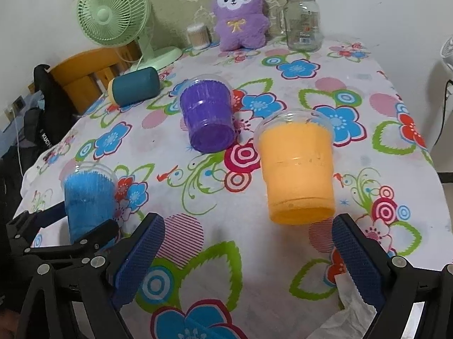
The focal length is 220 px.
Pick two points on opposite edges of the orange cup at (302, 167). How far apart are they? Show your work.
Physical size ~ 6.0 cm
Edge pixels: (261, 169), (333, 166)
Size in the image = sqrt((333 - 261)**2 + (169 - 166)**2) = 72 px
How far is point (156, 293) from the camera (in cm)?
15.6
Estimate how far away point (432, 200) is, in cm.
16.6
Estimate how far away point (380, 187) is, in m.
0.19
